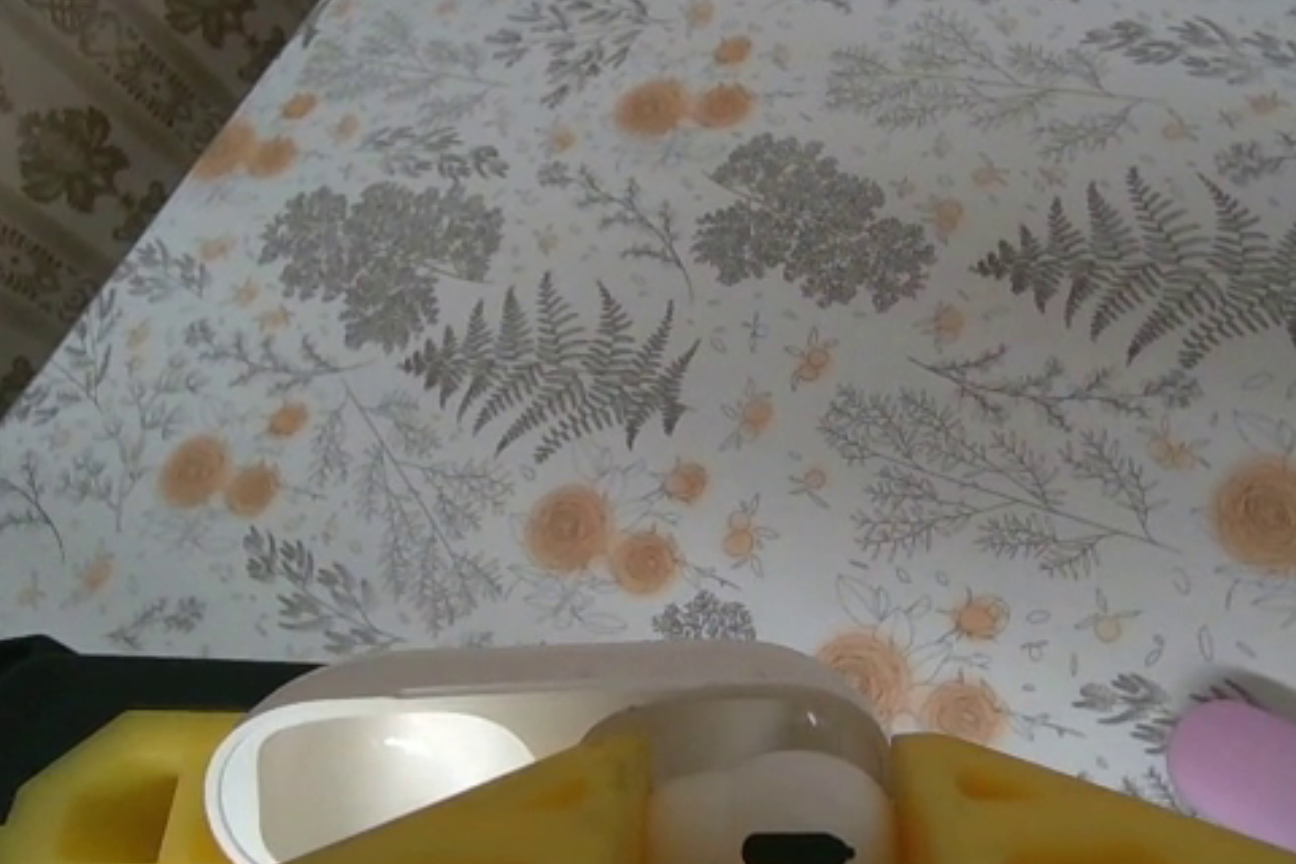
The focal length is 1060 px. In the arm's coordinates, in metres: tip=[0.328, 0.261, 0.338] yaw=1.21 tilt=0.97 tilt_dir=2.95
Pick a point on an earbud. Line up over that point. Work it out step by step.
Earbud: at (770, 851)
Spot straight below the gripper: (771, 787)
Error right in the picture: about 0.001 m
Error up in the picture: about -0.005 m
Picture right, in the arm's axes = (cos(yaw), sin(yaw)) = (cos(1.21), sin(1.21)) = (0.353, 0.936)
Picture up, in the arm's axes = (-sin(yaw), cos(yaw)) = (-0.936, 0.353)
Move = error right * picture right + error up * picture up = 0.001 * (0.353, 0.936) + (-0.005) * (-0.936, 0.353) = (0.005, -0.001) m
New position = tip + move = (0.328, 0.261) + (0.005, -0.001) = (0.333, 0.260) m
Distance to move = sqrt(0.005^2 + (-0.001)^2) = 0.005 m
Lined up before the move (within 0.02 m)? 0.005 < 0.02, so yes
